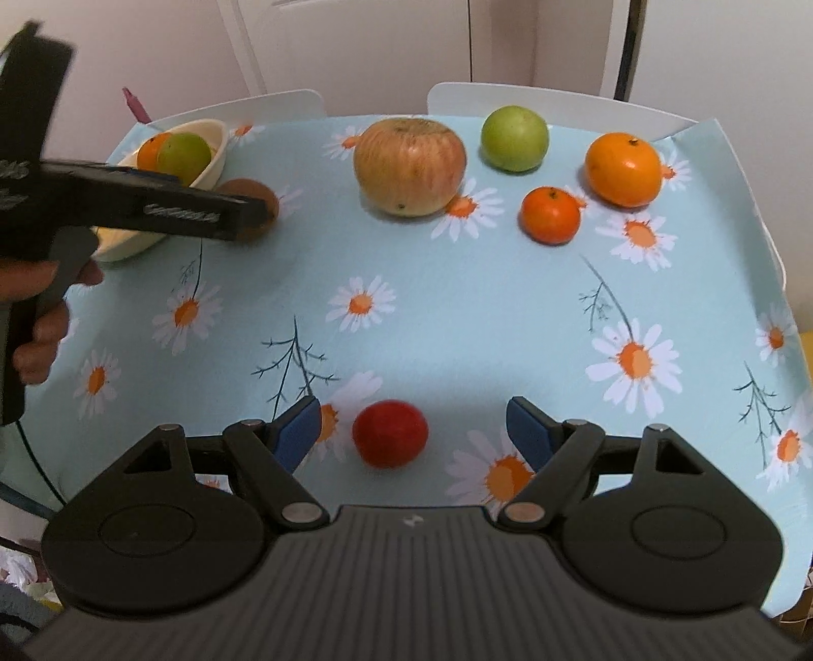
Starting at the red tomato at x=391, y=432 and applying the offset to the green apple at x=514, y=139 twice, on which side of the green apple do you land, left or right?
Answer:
right
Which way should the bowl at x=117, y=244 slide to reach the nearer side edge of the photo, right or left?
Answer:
left
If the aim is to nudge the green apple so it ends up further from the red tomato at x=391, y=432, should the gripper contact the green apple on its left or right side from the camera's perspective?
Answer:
left
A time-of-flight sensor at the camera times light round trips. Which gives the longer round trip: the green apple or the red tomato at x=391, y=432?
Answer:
the green apple
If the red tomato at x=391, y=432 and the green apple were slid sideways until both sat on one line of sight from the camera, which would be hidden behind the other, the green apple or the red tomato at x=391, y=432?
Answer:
the green apple
